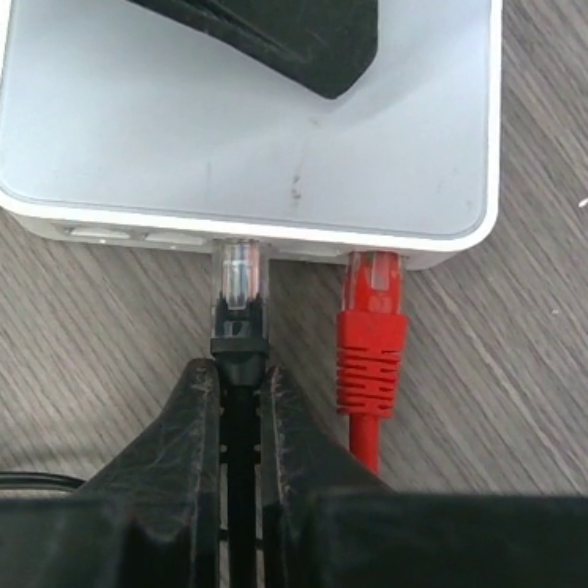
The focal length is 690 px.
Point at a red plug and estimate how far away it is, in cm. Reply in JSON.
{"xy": [372, 323], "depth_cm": 13.8}
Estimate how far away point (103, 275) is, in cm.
15.6
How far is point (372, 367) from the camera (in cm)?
13.8
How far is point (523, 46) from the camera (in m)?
0.17
